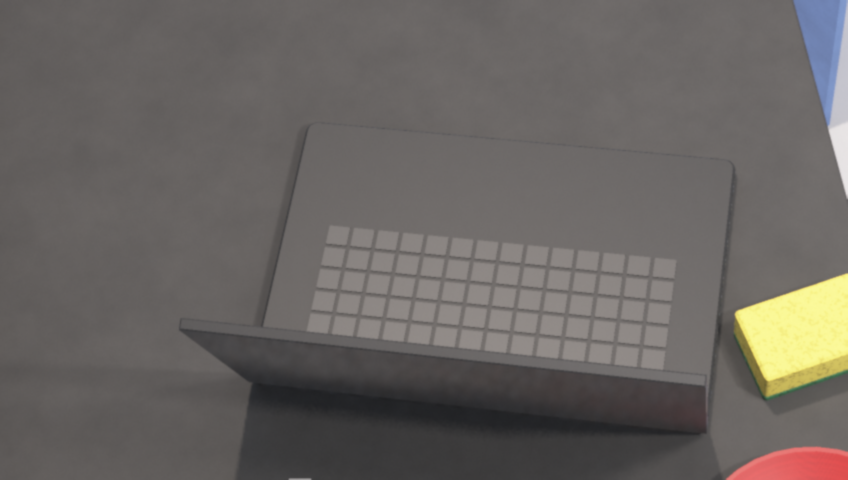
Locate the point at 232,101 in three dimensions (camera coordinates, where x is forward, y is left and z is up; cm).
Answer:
(164.0, 15.3, 11.1)

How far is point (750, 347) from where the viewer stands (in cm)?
145.2

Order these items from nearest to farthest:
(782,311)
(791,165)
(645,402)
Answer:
1. (645,402)
2. (782,311)
3. (791,165)

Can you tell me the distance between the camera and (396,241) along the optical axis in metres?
1.55

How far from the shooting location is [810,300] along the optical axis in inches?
57.64

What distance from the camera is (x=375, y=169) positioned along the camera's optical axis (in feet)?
5.19

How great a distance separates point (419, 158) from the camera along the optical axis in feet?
5.19

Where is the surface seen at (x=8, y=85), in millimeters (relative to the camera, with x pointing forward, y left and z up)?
(1669, 338, 126)

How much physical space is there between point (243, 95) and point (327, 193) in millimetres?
126

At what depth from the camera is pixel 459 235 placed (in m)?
1.54

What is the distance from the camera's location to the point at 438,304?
4.979 feet

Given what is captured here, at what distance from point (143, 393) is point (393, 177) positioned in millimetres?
252

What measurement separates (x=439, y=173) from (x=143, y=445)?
30.5 cm

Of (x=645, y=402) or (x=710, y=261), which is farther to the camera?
(x=710, y=261)

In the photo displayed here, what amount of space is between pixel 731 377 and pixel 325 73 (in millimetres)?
415

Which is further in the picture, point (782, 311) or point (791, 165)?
point (791, 165)

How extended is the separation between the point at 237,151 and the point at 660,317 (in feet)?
1.19

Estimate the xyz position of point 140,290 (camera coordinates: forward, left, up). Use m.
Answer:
(1.561, 0.216, -0.038)

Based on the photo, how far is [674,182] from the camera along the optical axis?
1.55 meters

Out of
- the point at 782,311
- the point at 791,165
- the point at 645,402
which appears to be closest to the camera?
the point at 645,402

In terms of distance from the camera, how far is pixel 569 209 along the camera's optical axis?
1.55 meters

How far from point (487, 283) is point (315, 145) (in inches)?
7.28

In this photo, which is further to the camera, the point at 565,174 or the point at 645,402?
the point at 565,174
